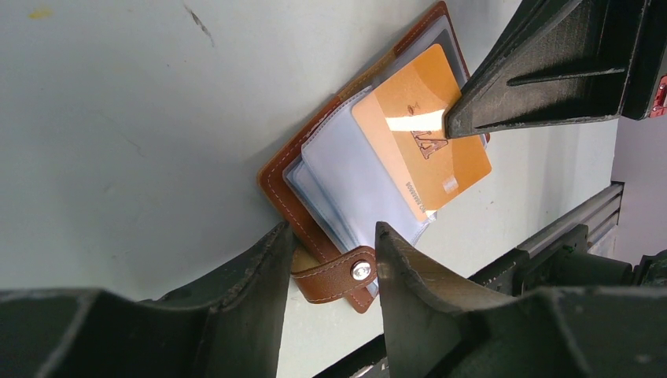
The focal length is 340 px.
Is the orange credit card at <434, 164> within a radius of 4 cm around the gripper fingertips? Nope
